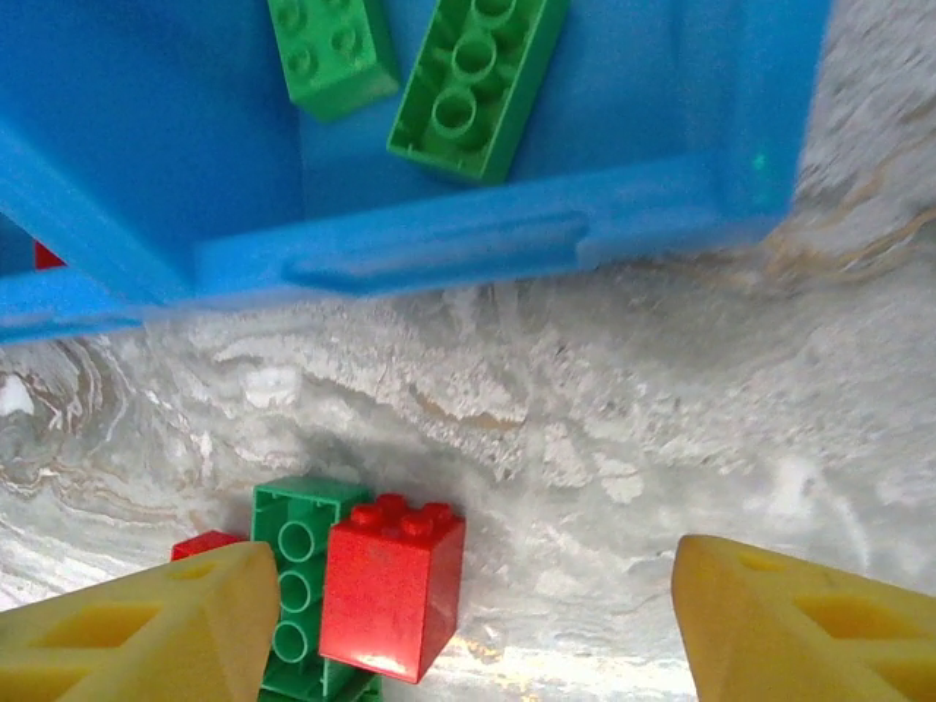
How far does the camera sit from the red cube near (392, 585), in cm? 15.8 centimetres
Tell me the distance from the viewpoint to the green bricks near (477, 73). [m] 0.157 metres
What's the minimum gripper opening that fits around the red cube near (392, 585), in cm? 4.2 centimetres
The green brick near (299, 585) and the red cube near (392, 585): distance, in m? 0.041 metres
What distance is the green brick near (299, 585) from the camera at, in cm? 18.1 centimetres
